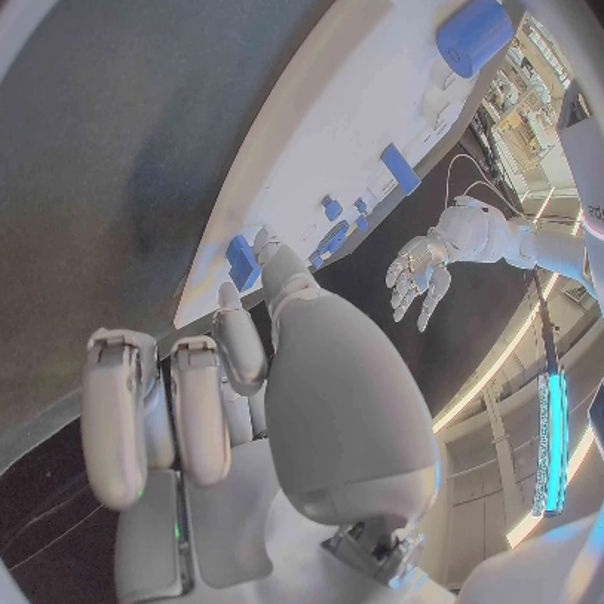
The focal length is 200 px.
**Question:** Depth of the point at 343,184 from the viewer? Round it. Spell it out.
**Answer:** six inches

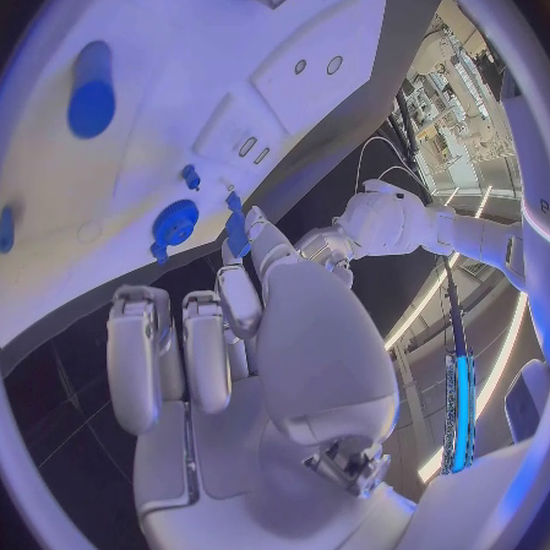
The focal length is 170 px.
**Question:** Depth of the point at 251,152 from the viewer? Round it. Spell it out.
**Answer:** seven inches

